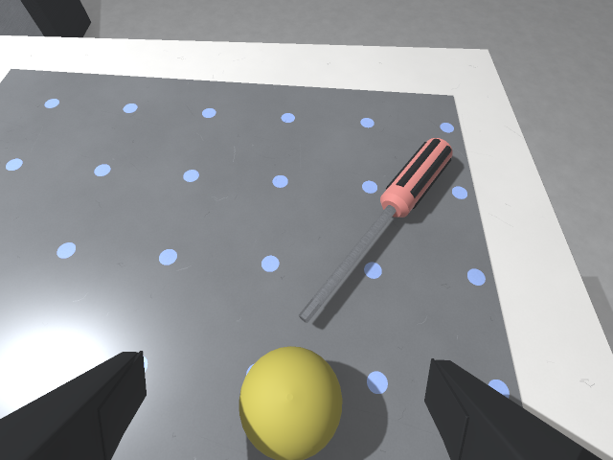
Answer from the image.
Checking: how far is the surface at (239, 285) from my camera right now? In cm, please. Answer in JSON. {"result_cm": 17.7}
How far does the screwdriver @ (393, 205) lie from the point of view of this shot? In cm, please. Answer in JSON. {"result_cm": 18.7}
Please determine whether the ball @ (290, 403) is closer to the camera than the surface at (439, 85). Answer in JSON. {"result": true}
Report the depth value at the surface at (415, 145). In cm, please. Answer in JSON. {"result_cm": 22.7}
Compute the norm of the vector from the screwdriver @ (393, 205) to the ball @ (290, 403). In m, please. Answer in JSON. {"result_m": 0.115}
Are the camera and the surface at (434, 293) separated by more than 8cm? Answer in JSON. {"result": true}
